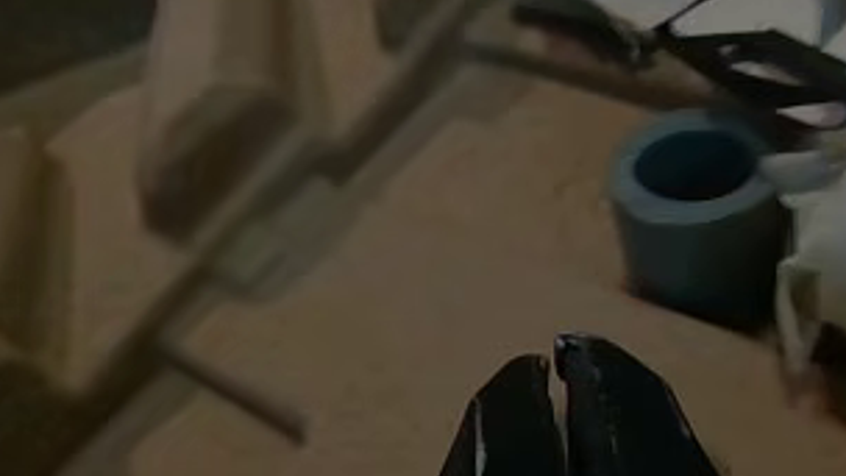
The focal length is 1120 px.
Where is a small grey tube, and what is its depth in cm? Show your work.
Pixel: (702, 212)
Endpoints: (674, 306), (721, 117)
Size in pixels = √((721 − 674)² + (306 − 117)²) = 195 px
Real size ≈ 3.1 cm
Depth = focal length × real size / size in pixels = 1120 × 3.1 / 195 = 17.8 cm
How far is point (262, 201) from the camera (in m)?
0.22
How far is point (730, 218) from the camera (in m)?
0.17
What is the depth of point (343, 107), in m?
0.24
